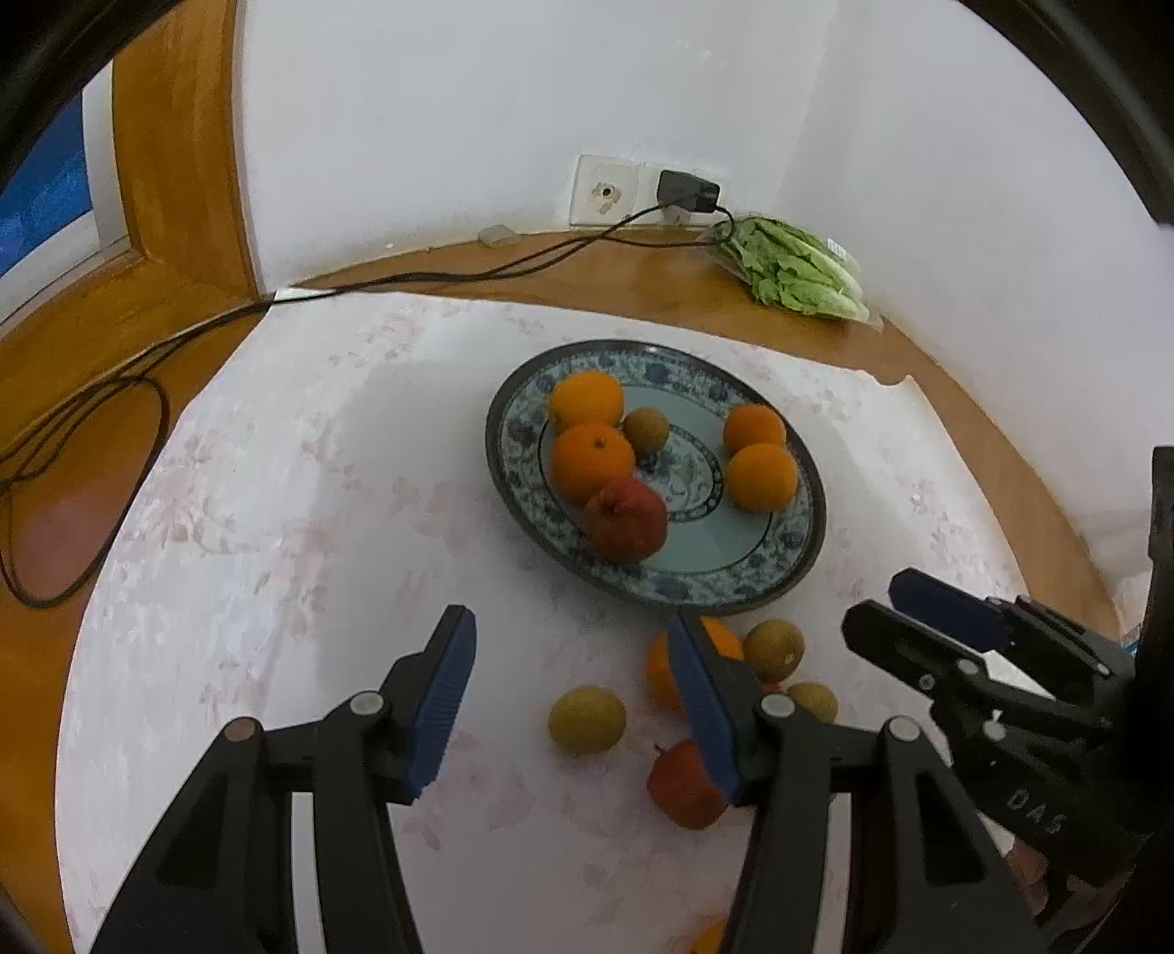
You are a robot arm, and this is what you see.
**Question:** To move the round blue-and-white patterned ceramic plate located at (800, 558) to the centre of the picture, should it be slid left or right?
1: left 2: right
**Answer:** 1

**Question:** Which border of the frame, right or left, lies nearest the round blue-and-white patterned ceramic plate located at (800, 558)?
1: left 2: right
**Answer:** 2

